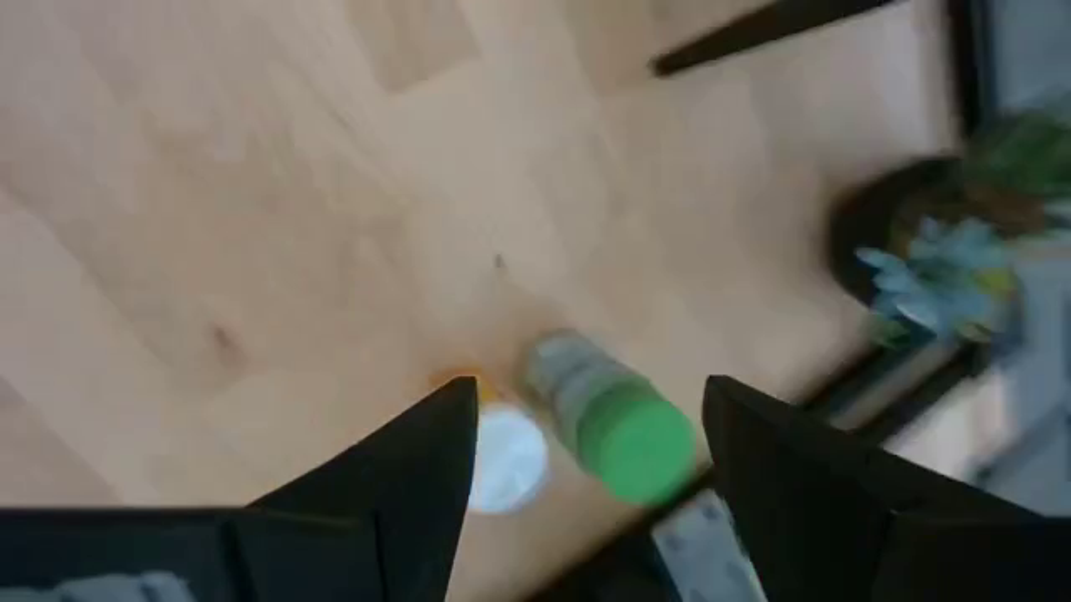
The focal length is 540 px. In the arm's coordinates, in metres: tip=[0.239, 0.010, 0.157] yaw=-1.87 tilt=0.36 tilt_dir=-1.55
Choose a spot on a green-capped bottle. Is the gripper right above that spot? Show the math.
Green-capped bottle: at (611, 425)
Spot straight below the gripper: (444, 259)
Offset right in the picture ≈ 0.046 m
Offset up in the picture ≈ -0.052 m
Picture right, in the arm's axes = (cos(yaw), sin(yaw)) = (cos(-1.87), sin(-1.87)) = (-0.295, -0.956)
Picture up, in the arm's axes = (-sin(yaw), cos(yaw)) = (0.956, -0.295)
Move = offset right · picture right + offset up · picture up = 0.046 · (-0.295, -0.956) + (-0.052) · (0.956, -0.295) = (-0.063, -0.029) m
Target = tip + move = (0.239, 0.010) + (-0.063, -0.029) = (0.176, -0.019) m
Length of the move = √((-0.063)² + (-0.029)²) = 0.069 m
Lined up (within 0.02 m)? 0.069 ≥ 0.02, so no
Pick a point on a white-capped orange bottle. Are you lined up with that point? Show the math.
White-capped orange bottle: at (501, 455)
Spot straight below the gripper: (444, 259)
Offset right in the picture ≈ 0.010 m
Offset up in the picture ≈ -0.072 m
Picture right, in the arm's axes = (cos(yaw), sin(yaw)) = (cos(-1.87), sin(-1.87)) = (-0.295, -0.956)
Picture up, in the arm's axes = (-sin(yaw), cos(yaw)) = (0.956, -0.295)
Move = offset right · picture right + offset up · picture up = 0.010 · (-0.295, -0.956) + (-0.072) · (0.956, -0.295) = (-0.072, 0.012) m
Target = tip + move = (0.239, 0.010) + (-0.072, 0.012) = (0.167, 0.022) m
Length of the move = √((-0.072)² + 0.012²) = 0.073 m
Lined up (within 0.02 m)? 0.073 ≥ 0.02, so no
